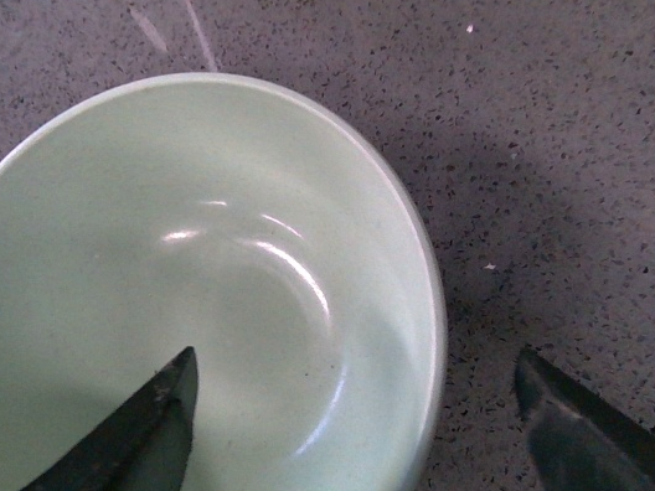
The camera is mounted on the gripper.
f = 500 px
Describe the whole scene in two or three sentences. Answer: A glossy, pale green round bowl sits on a grey speckled surface, with light reflecting off its inside. Two dark gripper fingers reach in from the bottom of the view, one over the bowl and the other to the right of it.
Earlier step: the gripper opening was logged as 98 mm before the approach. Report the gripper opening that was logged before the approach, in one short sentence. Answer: The logged gripper opening was 98 mm.
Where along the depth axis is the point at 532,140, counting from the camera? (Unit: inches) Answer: Roughly 7.0in.
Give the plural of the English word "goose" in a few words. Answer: The plural is "geese".
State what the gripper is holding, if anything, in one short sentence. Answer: The gripper isn't holding anything; its fingers are open on either side of the bowl's rim.
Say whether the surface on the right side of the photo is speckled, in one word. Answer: Yes
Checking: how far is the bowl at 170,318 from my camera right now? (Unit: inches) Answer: Roughly 6.9in.
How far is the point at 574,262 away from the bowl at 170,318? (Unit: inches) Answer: Roughly 5.5in.
